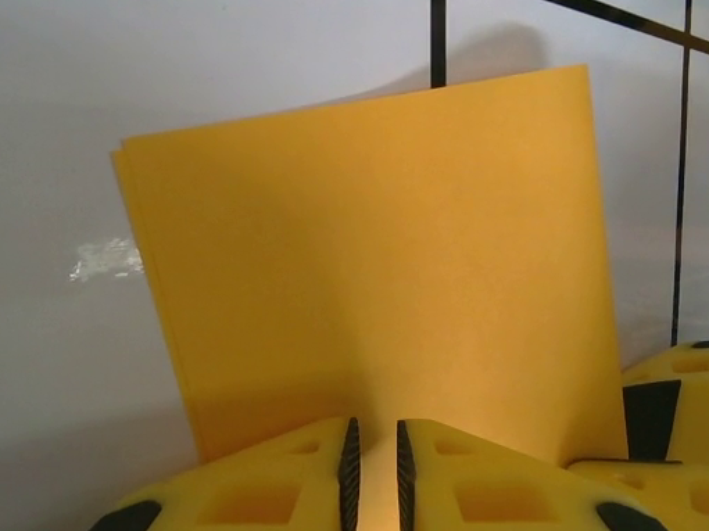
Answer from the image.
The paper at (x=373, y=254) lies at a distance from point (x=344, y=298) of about 0.9cm.
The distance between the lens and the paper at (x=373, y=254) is 9.6cm.
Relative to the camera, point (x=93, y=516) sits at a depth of 7.5cm.
